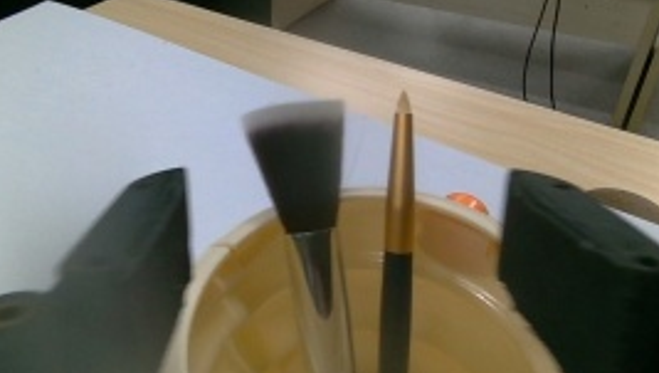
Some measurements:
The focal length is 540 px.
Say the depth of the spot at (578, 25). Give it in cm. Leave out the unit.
130.8
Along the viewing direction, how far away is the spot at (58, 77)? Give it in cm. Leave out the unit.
40.3
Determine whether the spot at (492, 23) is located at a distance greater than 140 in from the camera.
No.
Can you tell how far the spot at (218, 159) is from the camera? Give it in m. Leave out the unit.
0.318
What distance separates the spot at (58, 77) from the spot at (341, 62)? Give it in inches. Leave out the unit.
8.9
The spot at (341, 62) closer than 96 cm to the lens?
Yes.
